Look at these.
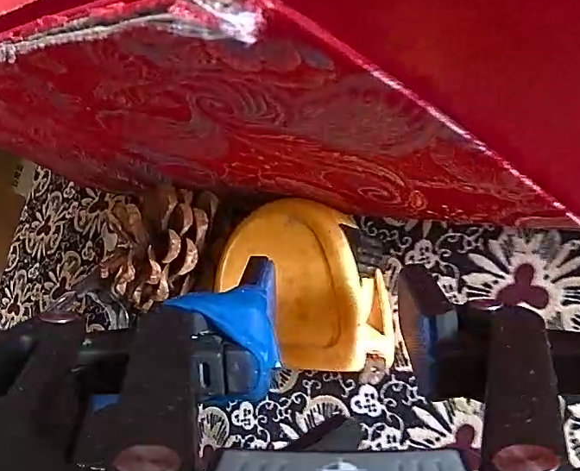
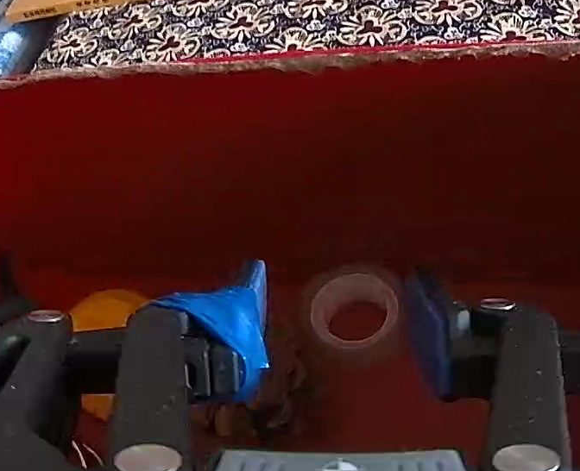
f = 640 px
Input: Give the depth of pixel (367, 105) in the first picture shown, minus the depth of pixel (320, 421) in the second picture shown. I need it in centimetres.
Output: -11.7 centimeters
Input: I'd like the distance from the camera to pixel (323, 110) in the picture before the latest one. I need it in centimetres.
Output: Roughly 13.2 centimeters
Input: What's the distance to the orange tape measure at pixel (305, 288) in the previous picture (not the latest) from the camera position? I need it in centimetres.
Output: Roughly 19.7 centimeters
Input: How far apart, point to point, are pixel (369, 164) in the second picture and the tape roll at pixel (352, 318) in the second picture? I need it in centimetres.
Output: Roughly 7.6 centimeters
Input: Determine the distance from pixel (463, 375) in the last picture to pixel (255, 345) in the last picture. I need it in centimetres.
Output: Roughly 3.4 centimeters
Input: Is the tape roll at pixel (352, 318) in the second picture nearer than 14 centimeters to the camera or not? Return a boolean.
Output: False
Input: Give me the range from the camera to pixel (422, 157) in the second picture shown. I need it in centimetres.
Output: Roughly 20.3 centimeters
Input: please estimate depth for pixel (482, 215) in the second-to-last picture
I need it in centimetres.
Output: Roughly 18.0 centimeters
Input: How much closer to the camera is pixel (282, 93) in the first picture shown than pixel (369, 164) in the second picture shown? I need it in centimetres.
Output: 8.1 centimeters
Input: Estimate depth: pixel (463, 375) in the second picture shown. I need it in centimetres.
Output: Roughly 9.3 centimeters
